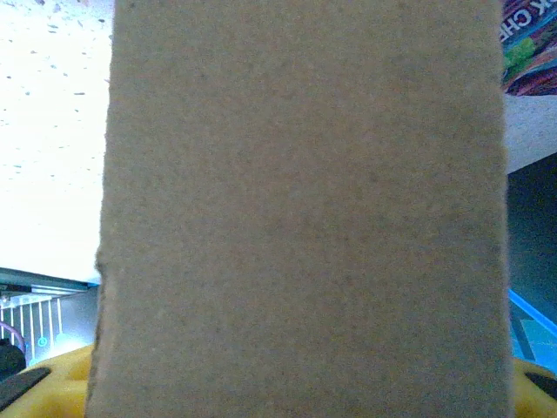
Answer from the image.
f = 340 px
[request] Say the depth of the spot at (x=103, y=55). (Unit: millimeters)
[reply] 122 mm or so.
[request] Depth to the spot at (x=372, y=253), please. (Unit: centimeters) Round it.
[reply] It's roughly 5 cm from the lens.
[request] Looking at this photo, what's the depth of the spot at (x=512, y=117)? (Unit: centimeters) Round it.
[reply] I'd estimate 28 cm.
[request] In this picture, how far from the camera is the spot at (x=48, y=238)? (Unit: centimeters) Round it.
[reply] 32 cm.
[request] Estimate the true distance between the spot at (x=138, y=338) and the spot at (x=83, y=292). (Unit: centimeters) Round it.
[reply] Somewhere around 80 cm.
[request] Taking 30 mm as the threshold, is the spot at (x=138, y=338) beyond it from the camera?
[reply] yes
